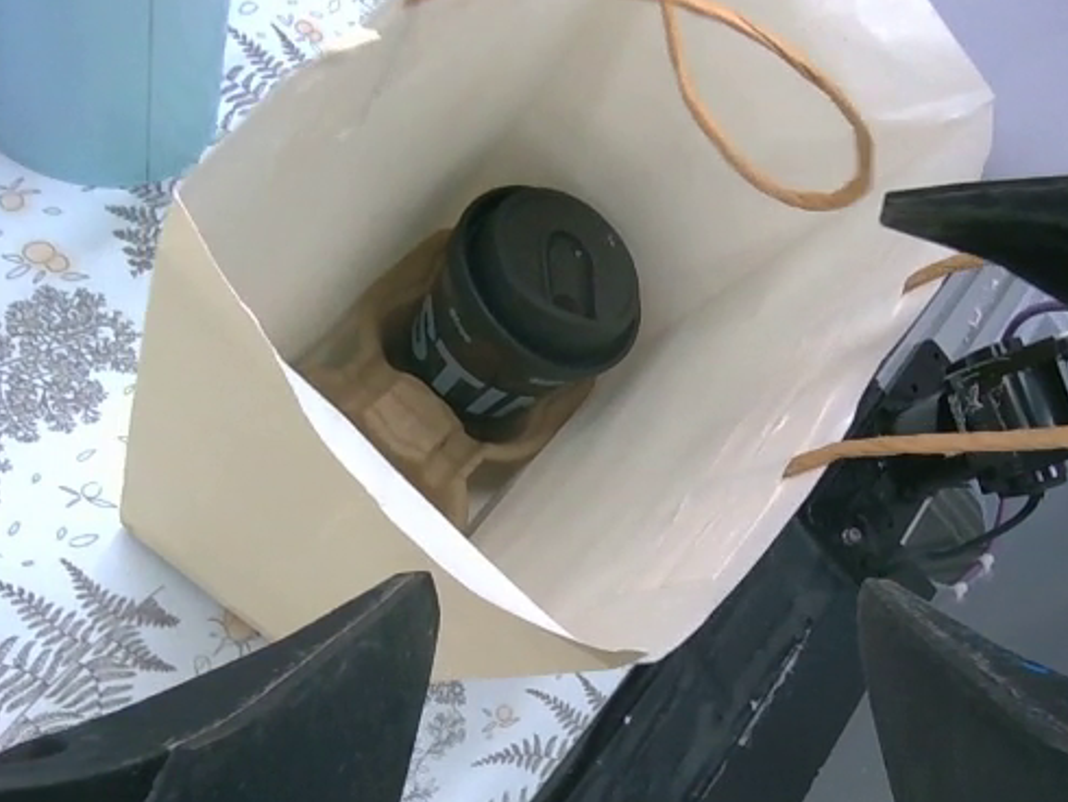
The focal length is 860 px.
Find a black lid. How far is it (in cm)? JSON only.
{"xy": [550, 266], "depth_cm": 34.2}
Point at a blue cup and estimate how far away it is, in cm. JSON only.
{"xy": [99, 55], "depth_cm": 30.5}
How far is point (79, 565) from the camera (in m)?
0.339
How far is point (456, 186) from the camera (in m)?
0.339
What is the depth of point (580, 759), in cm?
43.0
